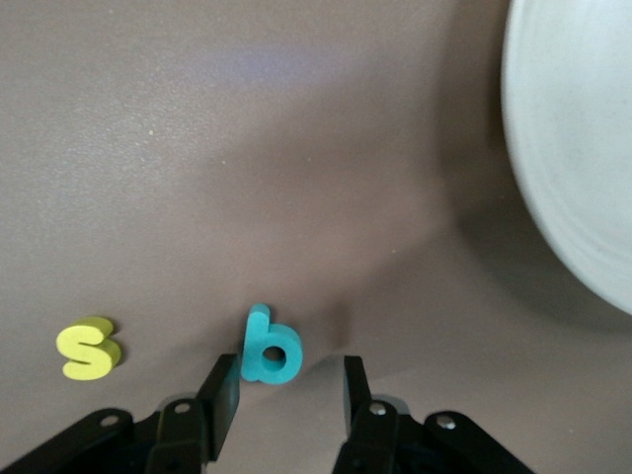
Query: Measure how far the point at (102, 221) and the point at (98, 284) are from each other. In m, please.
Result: 0.026 m
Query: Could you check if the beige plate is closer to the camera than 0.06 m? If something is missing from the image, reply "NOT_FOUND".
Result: no
